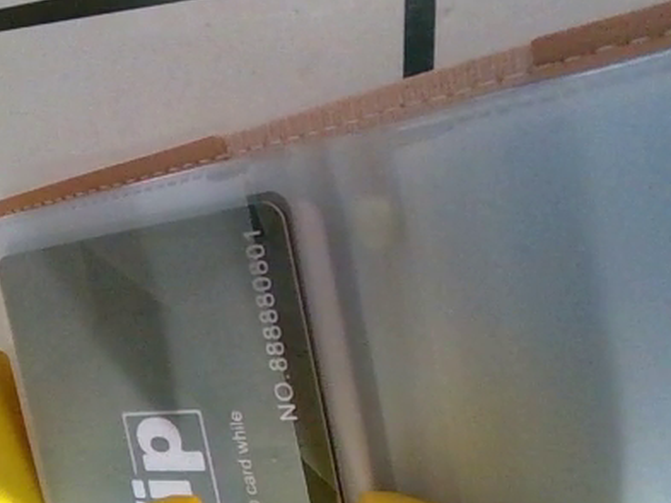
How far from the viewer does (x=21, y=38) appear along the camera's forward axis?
0.383 ft

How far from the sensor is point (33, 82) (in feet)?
0.384

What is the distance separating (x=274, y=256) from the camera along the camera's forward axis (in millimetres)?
87

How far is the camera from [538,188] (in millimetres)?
76

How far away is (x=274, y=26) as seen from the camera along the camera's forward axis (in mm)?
93

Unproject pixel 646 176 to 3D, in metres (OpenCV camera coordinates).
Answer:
(0.031, -0.007, 0.071)

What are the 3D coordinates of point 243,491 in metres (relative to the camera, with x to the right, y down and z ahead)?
(-0.013, 0.034, 0.092)

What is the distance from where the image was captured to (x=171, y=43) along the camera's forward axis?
10.1cm

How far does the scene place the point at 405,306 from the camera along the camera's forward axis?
0.276 feet

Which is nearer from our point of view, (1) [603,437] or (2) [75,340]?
(1) [603,437]

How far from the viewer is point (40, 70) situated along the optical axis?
4.55 inches

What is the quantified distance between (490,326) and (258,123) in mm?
43

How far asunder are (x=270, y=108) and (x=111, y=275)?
0.109 ft

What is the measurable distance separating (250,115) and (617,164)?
49 mm

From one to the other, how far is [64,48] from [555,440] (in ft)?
0.318

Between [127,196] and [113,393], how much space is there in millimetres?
30

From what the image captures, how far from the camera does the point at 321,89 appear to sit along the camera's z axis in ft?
0.299

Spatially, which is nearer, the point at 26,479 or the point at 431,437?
the point at 431,437

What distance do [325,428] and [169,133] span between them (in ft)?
0.167

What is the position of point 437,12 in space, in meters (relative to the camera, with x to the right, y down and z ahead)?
(0.012, -0.028, 0.083)
